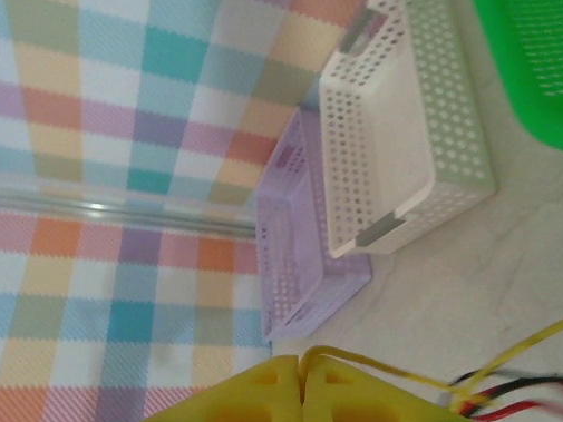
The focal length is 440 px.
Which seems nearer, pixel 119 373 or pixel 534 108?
pixel 534 108

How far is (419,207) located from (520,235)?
0.090 metres

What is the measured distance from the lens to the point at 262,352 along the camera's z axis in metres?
0.987

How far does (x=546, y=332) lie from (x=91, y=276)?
2.820 ft

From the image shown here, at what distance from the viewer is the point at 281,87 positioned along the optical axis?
28.35 inches

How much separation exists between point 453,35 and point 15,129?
73.3cm

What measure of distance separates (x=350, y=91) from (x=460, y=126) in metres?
0.271

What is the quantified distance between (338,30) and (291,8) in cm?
7.7

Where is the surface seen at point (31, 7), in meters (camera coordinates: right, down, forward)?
(-0.329, -0.269, 0.584)

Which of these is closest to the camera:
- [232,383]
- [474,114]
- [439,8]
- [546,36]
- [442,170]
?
[232,383]

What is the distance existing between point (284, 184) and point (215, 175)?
148mm

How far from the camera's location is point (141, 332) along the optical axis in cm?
91.8

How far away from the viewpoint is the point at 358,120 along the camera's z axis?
0.647 metres

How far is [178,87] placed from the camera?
2.342 ft

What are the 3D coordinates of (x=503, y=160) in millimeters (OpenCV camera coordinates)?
(212, -48, 410)

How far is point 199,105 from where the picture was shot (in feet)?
2.463

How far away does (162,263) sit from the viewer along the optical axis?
3.312 ft

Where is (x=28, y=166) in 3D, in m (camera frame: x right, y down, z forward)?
(-0.501, -0.088, 0.878)

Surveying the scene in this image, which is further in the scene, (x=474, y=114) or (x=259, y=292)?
(x=259, y=292)

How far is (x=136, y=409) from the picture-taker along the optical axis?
84.6 cm

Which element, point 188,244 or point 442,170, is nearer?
point 442,170

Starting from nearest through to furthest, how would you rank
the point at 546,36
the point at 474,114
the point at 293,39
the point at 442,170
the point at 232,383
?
the point at 232,383 < the point at 546,36 < the point at 442,170 < the point at 474,114 < the point at 293,39

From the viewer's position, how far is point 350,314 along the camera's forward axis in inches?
25.39
